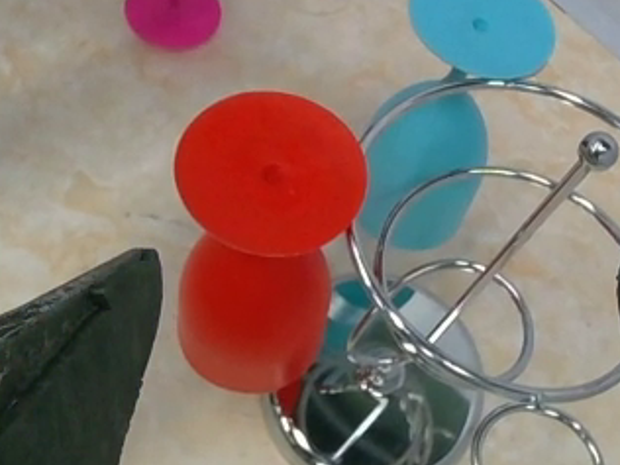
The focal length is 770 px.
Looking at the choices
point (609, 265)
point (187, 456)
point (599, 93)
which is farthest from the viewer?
point (599, 93)

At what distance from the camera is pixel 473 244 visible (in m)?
0.580

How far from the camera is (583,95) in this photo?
0.665 metres

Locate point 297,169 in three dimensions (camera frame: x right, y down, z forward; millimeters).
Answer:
(-4, -25, 309)

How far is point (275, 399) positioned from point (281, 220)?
0.733 feet

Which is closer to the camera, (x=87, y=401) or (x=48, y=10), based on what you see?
(x=87, y=401)

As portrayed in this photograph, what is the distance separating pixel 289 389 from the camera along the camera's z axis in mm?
495

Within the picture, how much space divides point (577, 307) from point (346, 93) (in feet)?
0.819

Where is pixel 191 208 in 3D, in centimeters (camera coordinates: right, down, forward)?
(-4.3, -0.9, 29.1)

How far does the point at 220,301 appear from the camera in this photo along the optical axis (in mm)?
374

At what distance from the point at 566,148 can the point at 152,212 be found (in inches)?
13.42

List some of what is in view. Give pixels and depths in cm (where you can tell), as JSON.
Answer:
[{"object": "red wine glass", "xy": [254, 312]}, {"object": "blue wine glass", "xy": [420, 165]}, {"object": "rack", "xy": [371, 440], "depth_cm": 48.8}]

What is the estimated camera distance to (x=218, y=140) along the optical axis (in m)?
0.308

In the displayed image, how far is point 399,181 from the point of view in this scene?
0.435 m

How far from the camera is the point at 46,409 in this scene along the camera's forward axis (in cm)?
11.0

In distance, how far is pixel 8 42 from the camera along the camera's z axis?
1.976 ft

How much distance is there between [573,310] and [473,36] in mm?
284
